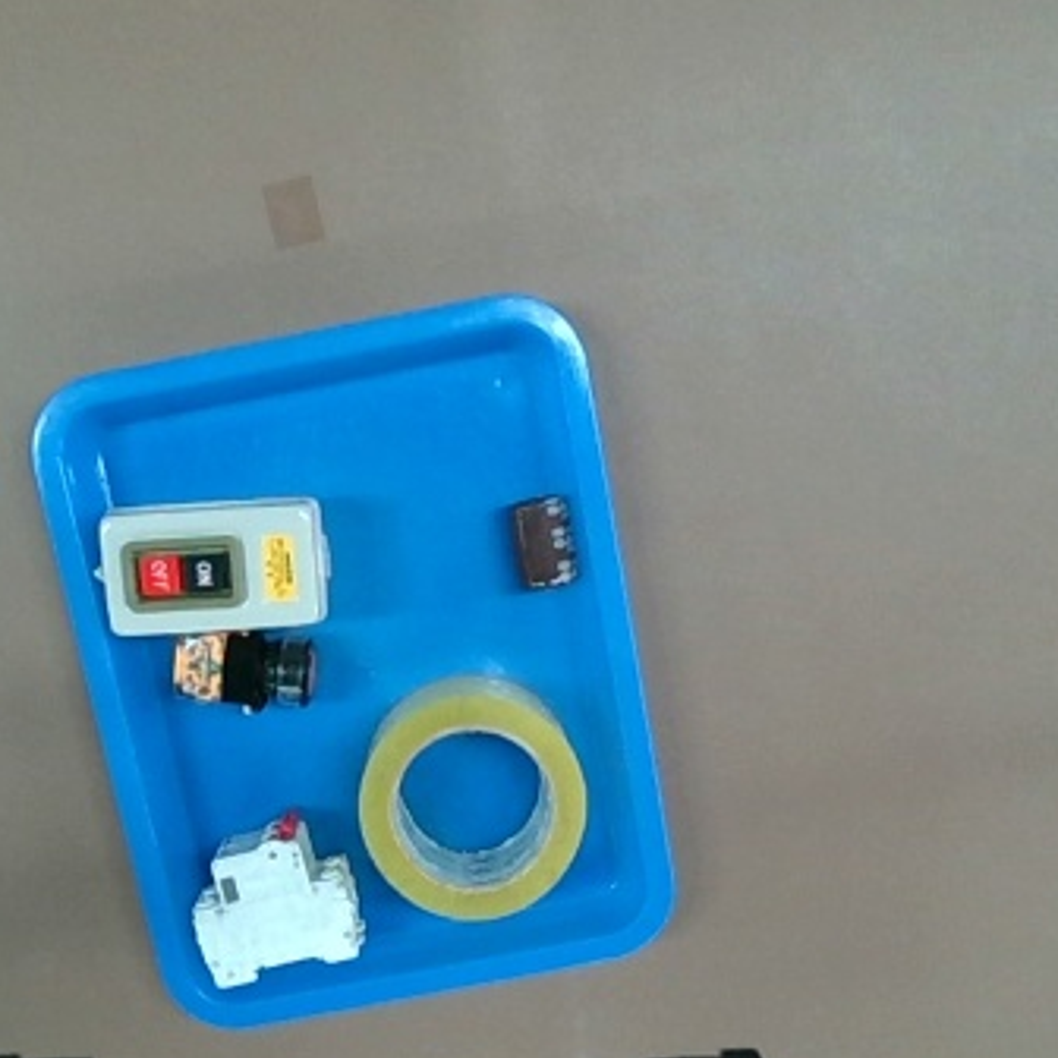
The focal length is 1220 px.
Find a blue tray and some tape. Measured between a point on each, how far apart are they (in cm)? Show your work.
Blue tray: at (420, 423), depth ≈ 60.1 cm
Tape: at (455, 883), depth ≈ 60.1 cm
Gap across the image ≈ 22.7 cm
Depth gap = 60.1 − 60.1 = 0.0 cm
Total distance = √(gap across the image² + depth gap²) = √(22.7² + 0.0²) = 22.7 cm
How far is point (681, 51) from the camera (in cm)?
57.1
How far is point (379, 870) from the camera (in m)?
0.594
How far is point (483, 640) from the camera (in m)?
0.623
